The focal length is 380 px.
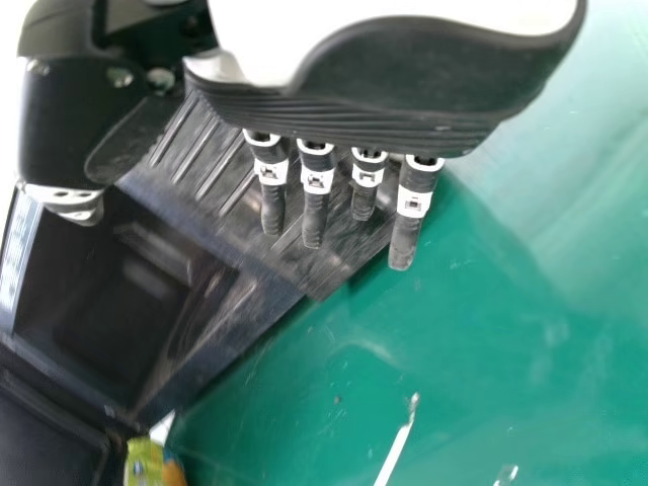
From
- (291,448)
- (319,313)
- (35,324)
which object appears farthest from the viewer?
(35,324)

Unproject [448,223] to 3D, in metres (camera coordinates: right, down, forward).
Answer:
(0.058, -0.009, 0.226)

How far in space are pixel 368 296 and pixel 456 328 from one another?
0.280 ft

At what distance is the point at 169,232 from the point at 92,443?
0.36m

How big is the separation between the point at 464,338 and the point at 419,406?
0.121ft

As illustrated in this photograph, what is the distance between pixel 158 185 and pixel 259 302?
128mm

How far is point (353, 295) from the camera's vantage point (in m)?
0.26

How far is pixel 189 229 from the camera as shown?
9.12 inches

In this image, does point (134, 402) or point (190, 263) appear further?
point (190, 263)

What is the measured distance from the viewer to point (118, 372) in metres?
0.43

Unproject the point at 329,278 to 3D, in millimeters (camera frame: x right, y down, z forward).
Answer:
(-16, 28, 253)

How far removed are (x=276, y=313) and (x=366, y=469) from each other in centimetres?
17.2

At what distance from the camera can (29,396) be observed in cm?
32.5

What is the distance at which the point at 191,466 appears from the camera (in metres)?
0.29

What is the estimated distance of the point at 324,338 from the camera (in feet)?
0.85

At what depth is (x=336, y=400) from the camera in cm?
20.3

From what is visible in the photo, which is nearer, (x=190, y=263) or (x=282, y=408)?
(x=282, y=408)

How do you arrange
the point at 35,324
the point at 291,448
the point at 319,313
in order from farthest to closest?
the point at 35,324, the point at 319,313, the point at 291,448

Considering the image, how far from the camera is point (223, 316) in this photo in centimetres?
31.8

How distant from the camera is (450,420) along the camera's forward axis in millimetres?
141

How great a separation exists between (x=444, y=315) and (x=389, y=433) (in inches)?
2.49

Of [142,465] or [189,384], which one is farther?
[189,384]

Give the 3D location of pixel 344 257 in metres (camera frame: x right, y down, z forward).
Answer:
(-0.005, 0.013, 0.244)
